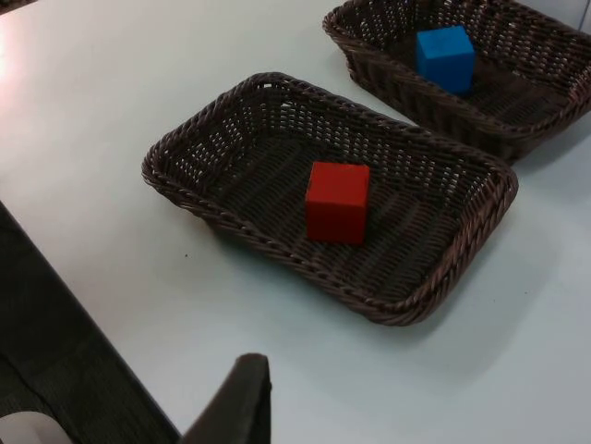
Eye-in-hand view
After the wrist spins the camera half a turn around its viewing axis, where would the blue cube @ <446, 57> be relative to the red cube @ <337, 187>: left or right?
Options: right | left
left
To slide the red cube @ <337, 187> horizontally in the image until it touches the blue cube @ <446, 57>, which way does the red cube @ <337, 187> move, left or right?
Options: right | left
right
